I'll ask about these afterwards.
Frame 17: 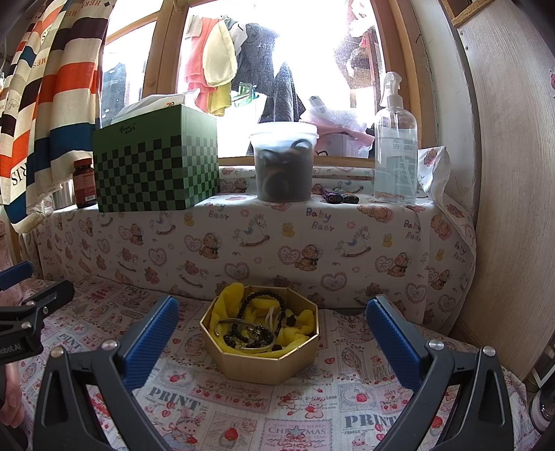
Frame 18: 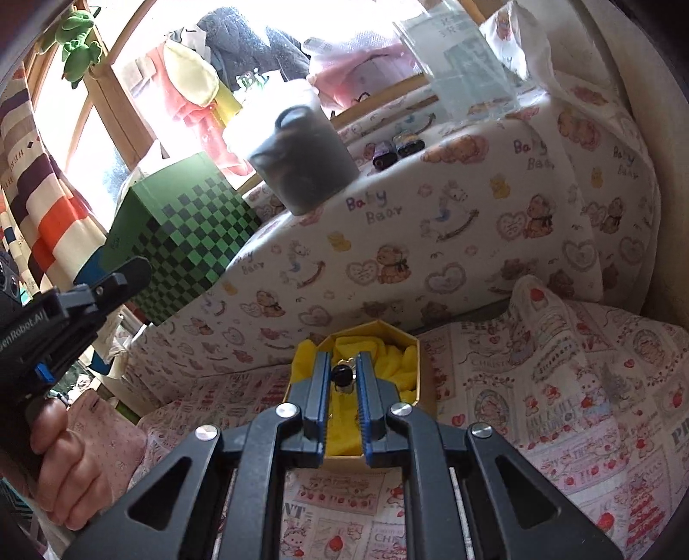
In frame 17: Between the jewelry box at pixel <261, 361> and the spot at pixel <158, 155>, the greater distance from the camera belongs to the spot at pixel <158, 155>.
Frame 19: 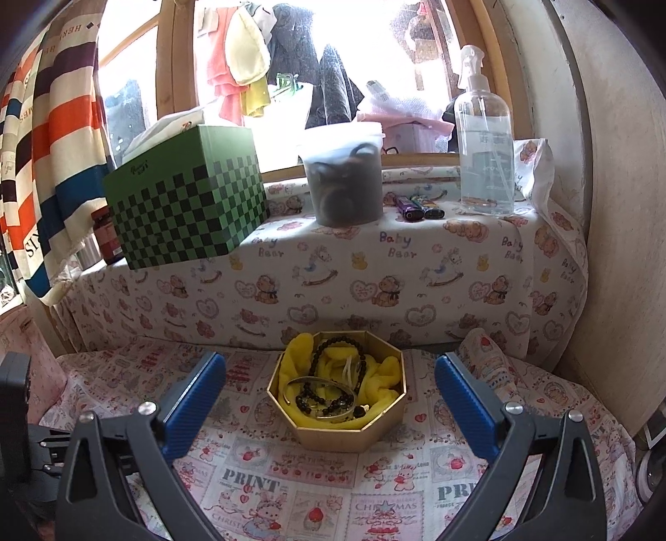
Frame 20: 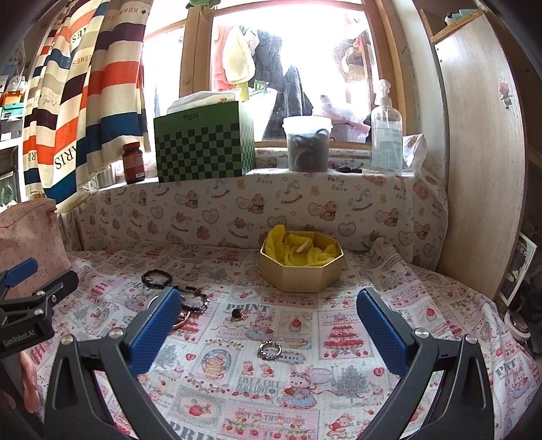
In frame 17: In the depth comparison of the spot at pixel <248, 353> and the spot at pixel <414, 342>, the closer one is the spot at pixel <414, 342>.
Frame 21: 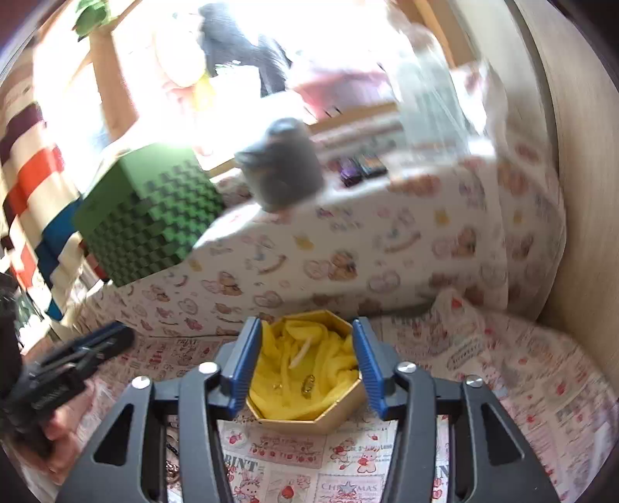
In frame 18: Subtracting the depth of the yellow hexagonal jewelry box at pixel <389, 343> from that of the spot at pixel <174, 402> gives 23.7cm.
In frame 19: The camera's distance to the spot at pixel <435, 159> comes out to 32.1cm.
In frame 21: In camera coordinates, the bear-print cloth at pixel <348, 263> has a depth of 22.9cm.
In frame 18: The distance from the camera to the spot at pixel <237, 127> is 17.8cm.
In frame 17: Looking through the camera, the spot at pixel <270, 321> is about 22.5cm away.
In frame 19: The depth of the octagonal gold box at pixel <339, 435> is 16.3cm.
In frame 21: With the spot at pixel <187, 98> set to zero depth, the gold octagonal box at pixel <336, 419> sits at -34.3cm.
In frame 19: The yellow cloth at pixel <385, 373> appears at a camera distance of 22.5cm.
